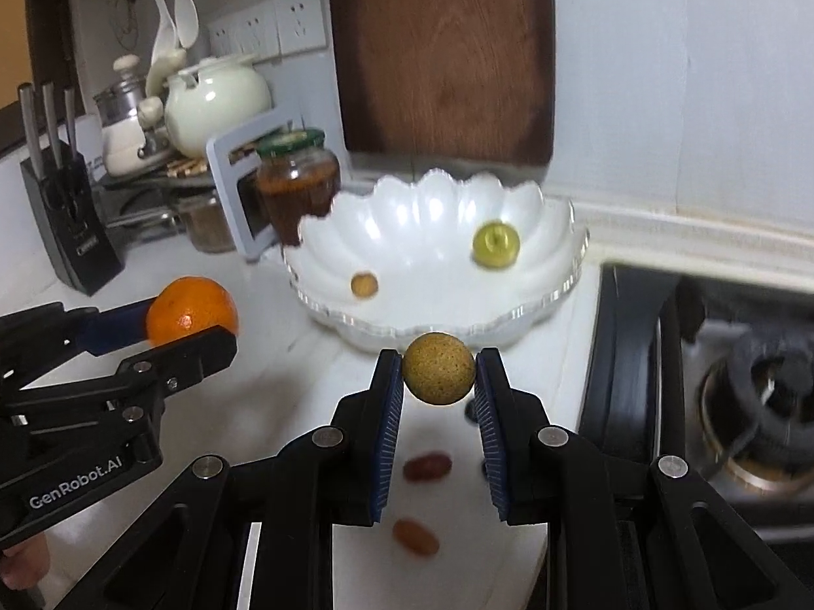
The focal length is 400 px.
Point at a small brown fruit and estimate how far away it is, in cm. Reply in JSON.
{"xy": [438, 367], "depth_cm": 11.3}
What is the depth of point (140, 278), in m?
0.47
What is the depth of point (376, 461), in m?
0.07
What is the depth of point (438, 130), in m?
0.45
